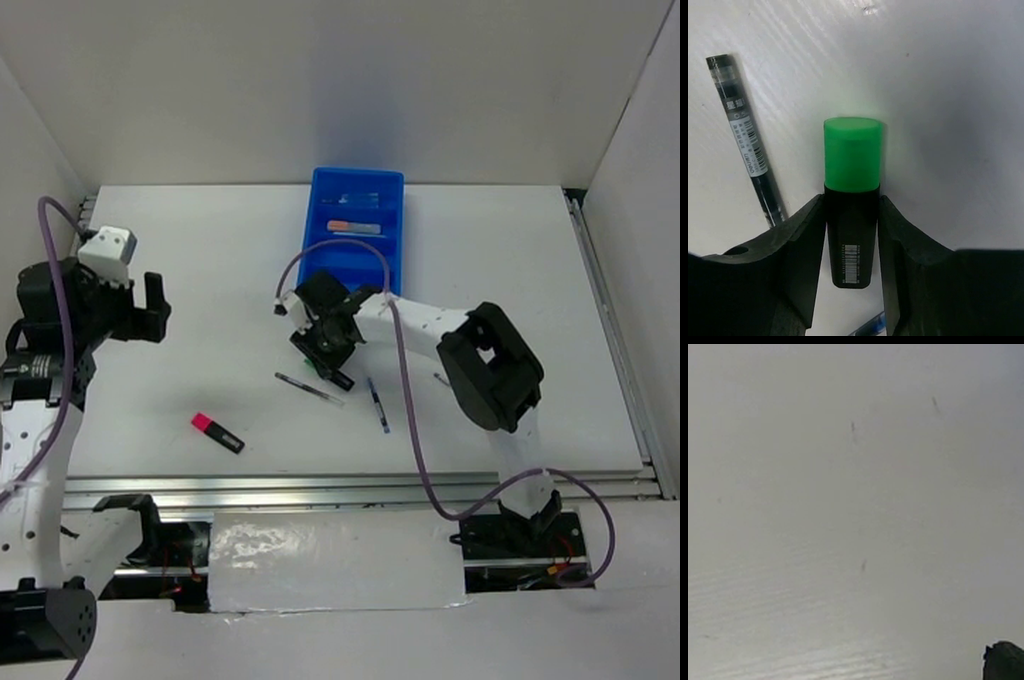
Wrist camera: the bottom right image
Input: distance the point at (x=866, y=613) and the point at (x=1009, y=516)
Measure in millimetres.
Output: Approx. 123 millimetres.
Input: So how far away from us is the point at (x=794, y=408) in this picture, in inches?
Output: Approx. 18.0 inches.
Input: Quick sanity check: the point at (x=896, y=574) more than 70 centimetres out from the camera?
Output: No.
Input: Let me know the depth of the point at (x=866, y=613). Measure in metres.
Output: Approx. 0.406 metres.
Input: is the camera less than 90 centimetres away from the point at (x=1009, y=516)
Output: Yes.
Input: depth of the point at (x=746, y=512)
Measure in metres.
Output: Approx. 0.432 metres.
